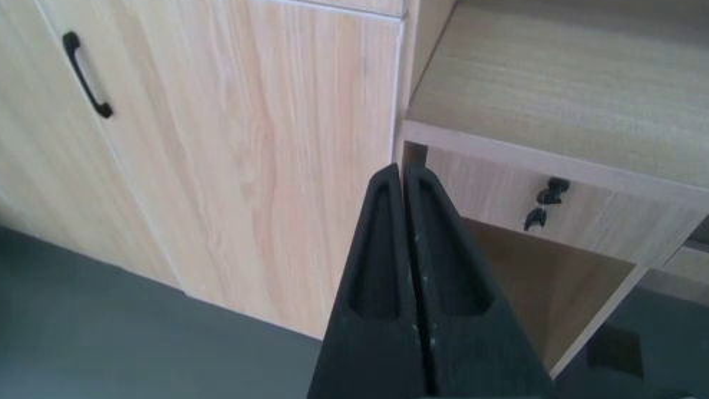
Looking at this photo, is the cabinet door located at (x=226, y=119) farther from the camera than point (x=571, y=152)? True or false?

True

